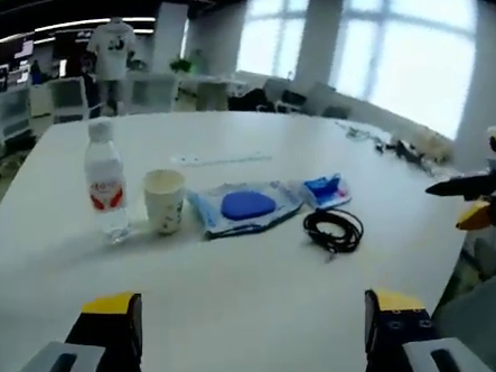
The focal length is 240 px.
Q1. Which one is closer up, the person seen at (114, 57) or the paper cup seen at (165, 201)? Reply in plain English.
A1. The paper cup is the nearer one.

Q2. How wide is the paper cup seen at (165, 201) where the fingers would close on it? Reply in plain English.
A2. Probably around 5cm.

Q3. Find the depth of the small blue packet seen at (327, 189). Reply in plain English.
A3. About 53cm.

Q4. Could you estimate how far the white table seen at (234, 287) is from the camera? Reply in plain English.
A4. 28cm, roughly.

